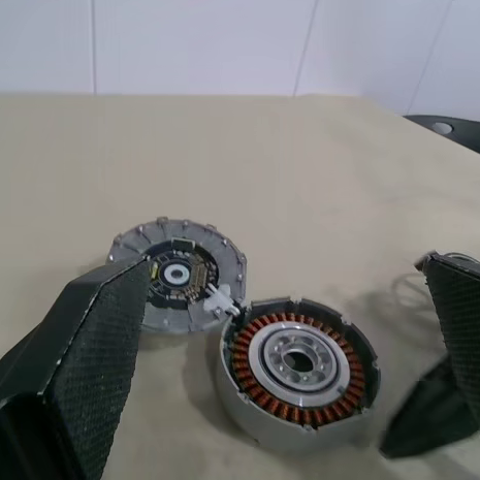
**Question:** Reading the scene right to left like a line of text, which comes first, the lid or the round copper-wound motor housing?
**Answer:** the round copper-wound motor housing

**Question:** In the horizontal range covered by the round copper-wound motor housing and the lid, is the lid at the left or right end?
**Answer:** left

